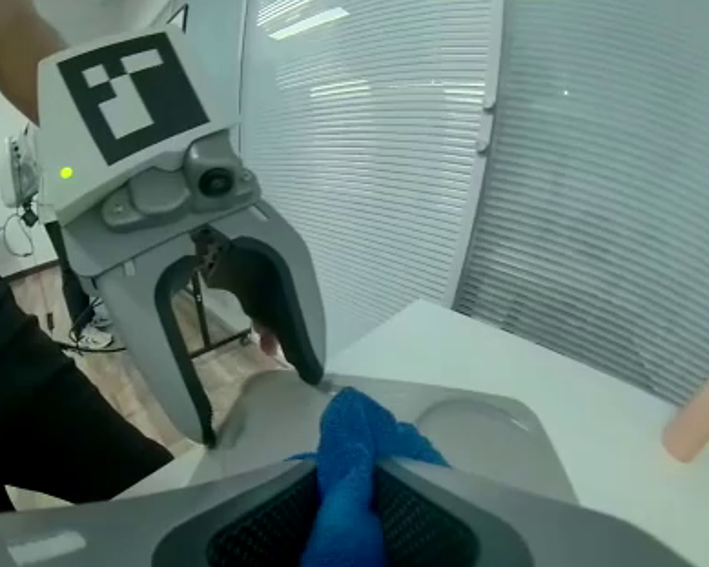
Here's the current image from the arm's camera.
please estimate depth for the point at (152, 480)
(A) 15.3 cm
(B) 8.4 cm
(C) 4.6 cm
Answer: A
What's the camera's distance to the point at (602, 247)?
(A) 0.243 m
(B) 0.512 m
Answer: B
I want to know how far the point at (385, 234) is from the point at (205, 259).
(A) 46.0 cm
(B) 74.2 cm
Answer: B
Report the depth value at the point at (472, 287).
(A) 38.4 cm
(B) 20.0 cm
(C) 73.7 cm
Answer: C
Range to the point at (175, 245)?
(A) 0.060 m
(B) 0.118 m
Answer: B
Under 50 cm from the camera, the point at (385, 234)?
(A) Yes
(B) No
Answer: B
